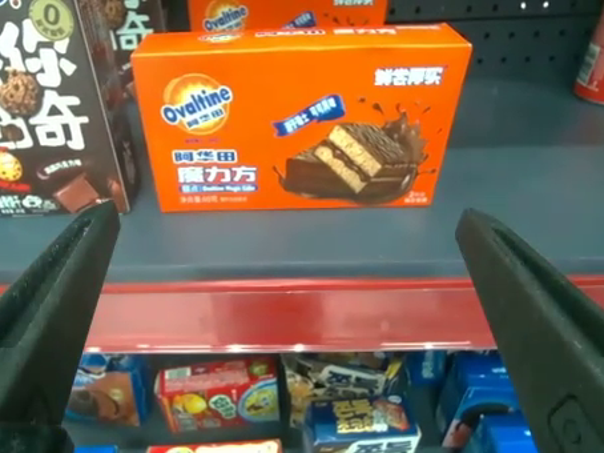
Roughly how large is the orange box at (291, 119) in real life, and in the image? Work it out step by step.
True span ≈ 17.3 cm
Endpoints: (145, 125), (454, 114)
Span in the image = sqrt((454 - 145)^2 + (125 - 114)^2) = 309 px
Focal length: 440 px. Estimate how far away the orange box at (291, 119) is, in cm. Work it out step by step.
Depth = focal length * true span / span in the image = 440 * 17.3 / 309 = 24.6 cm
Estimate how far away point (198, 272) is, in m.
0.241
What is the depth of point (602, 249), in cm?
23.9
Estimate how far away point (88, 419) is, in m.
0.603
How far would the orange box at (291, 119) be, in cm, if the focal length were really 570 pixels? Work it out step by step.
Depth = focal length * true span / span in the image = 570 * 17.3 / 309 = 31.9 cm
